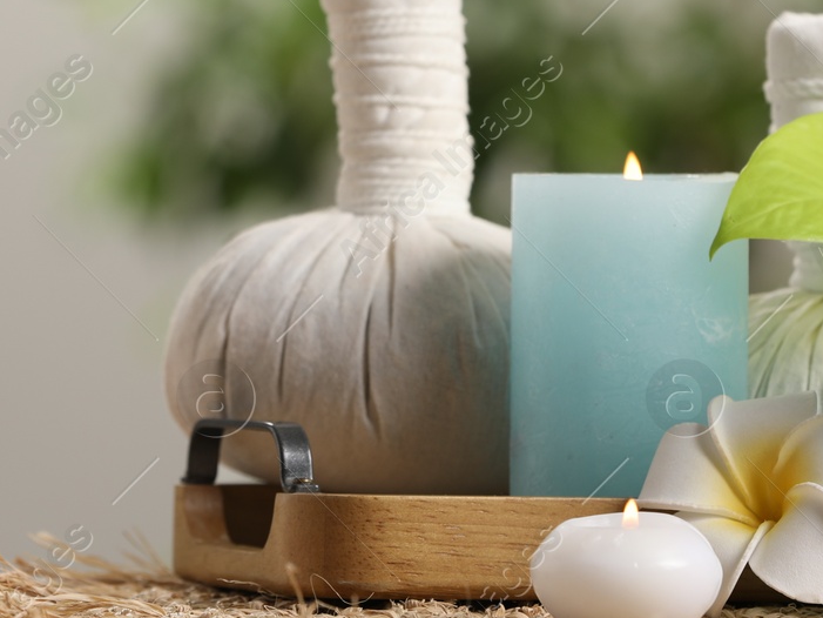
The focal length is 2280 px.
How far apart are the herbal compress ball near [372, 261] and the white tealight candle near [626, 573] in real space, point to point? ~172 millimetres
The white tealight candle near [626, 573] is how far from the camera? ~608 millimetres
